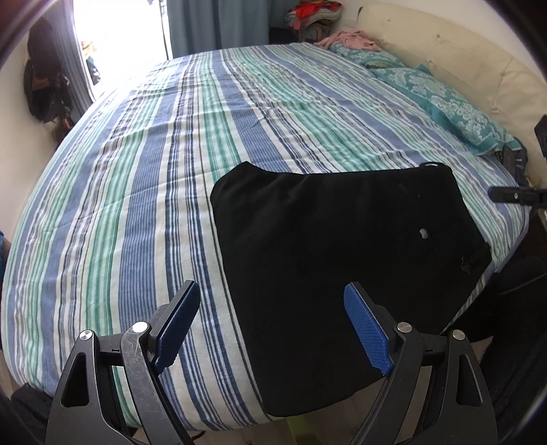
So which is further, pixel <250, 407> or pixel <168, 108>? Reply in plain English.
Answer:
Pixel <168, 108>.
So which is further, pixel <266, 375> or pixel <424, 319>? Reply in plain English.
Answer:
Pixel <424, 319>.
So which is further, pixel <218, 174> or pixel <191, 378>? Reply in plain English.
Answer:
Pixel <218, 174>.
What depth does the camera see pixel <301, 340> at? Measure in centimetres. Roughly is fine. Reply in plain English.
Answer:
Estimated at 17 cm.
